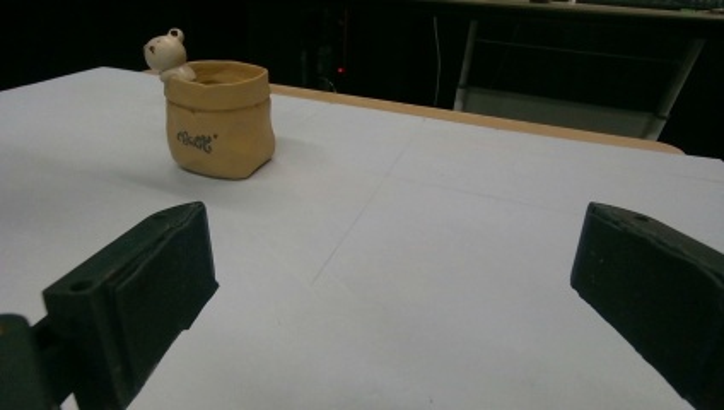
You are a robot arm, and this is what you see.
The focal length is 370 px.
Q1. i wonder if the pot located at (221, 118) is wider than 0.04 m
A1. Yes

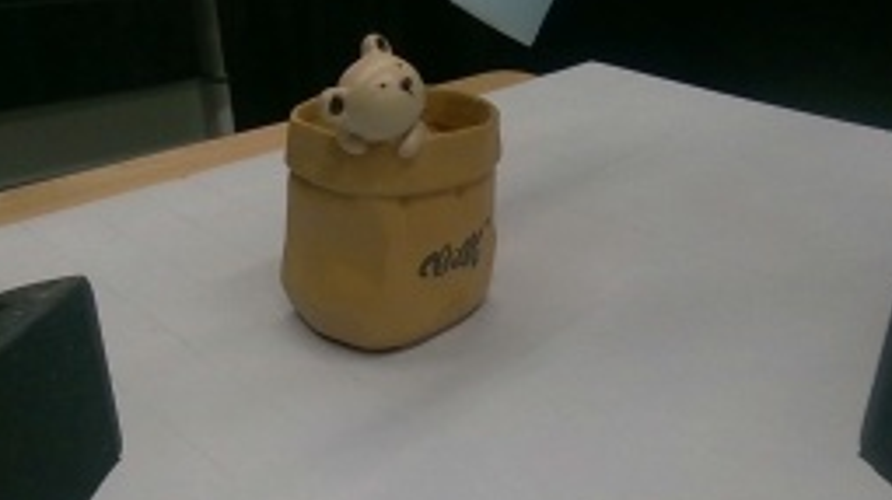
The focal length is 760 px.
Q2. i wonder if the cup located at (390, 229) is wider than 0.055 m
A2. Yes

